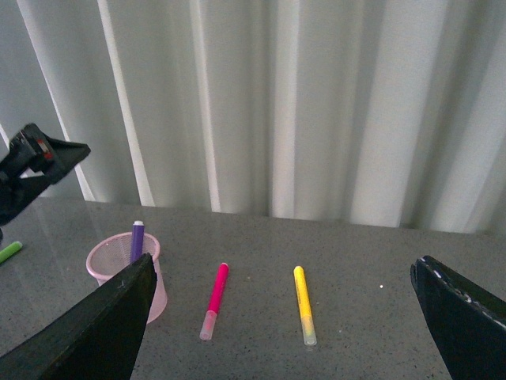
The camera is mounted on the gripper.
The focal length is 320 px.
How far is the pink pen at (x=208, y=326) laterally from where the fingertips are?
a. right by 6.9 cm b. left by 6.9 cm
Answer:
b.
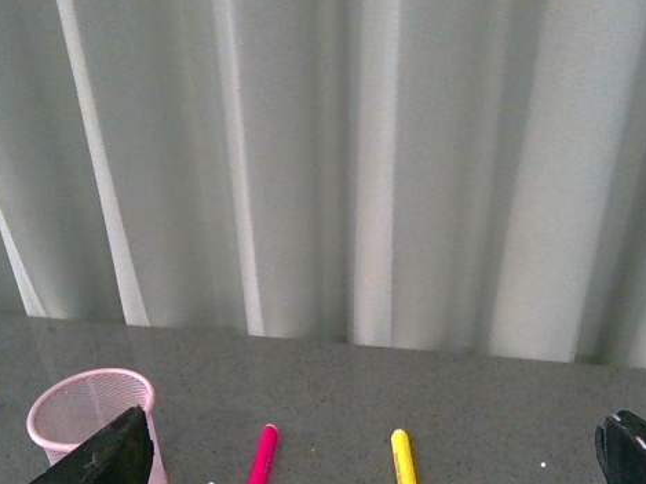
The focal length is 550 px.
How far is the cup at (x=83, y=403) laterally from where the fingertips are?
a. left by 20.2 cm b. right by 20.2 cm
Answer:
a.
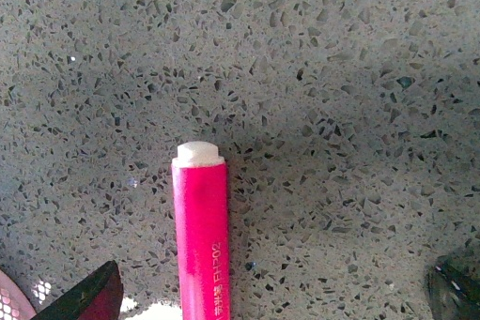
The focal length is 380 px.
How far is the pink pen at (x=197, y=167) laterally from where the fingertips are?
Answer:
left by 1.9 cm
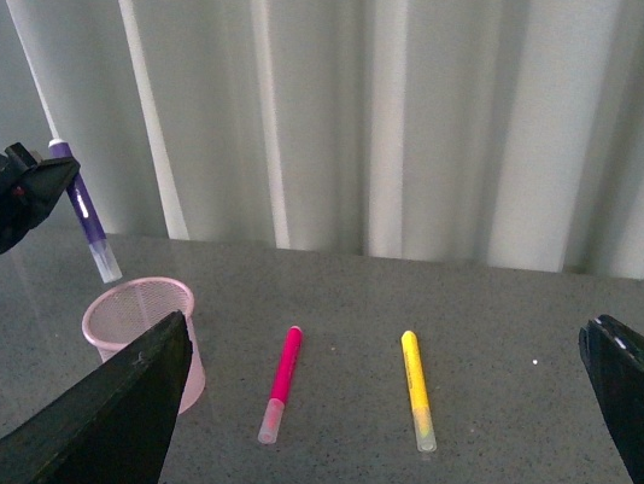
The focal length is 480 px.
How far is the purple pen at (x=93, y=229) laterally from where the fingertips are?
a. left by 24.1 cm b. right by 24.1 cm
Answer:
a.
